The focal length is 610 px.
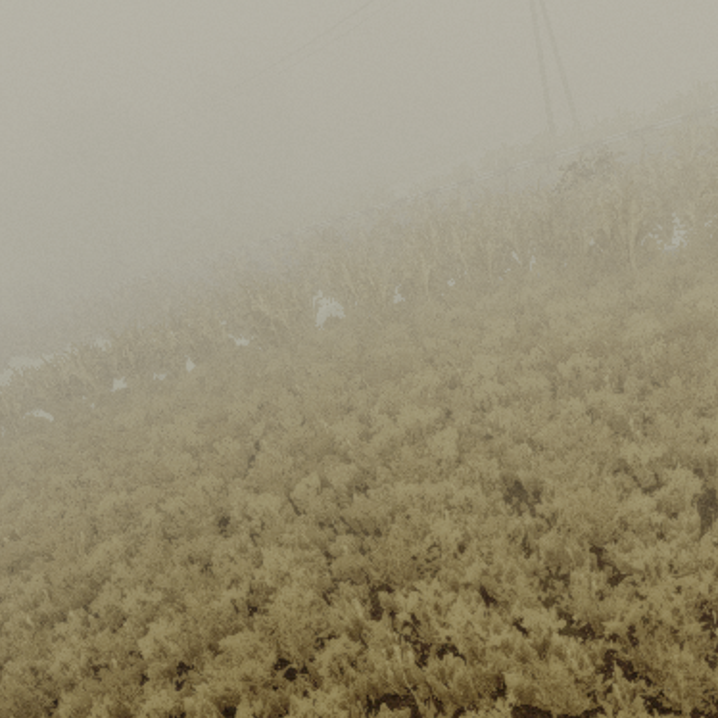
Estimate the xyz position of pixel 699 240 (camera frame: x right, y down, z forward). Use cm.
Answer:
(680, -226, 1355)

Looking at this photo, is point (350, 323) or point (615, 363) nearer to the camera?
point (615, 363)

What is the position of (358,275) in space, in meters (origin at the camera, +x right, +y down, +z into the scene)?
(-0.11, -2.23, 17.77)

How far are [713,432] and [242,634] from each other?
5722 millimetres

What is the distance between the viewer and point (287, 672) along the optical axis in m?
5.96

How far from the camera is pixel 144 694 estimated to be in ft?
18.7

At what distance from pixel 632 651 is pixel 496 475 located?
2.98m

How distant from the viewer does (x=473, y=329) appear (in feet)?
45.1

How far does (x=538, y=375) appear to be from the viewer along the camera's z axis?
10.1 metres

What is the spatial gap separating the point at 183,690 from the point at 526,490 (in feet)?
15.4

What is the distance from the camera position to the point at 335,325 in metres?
17.7

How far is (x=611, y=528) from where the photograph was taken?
6410 millimetres

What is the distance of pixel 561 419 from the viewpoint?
862 cm

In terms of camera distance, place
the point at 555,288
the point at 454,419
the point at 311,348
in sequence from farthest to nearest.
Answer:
the point at 311,348
the point at 555,288
the point at 454,419

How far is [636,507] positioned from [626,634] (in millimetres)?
1453

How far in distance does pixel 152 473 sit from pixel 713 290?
1007 cm

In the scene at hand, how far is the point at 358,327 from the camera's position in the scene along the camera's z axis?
1523 centimetres

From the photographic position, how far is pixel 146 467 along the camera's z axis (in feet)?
38.8

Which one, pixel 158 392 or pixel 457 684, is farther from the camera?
pixel 158 392

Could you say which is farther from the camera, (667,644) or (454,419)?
(454,419)

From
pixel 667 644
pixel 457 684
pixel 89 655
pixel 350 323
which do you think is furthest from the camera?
pixel 350 323
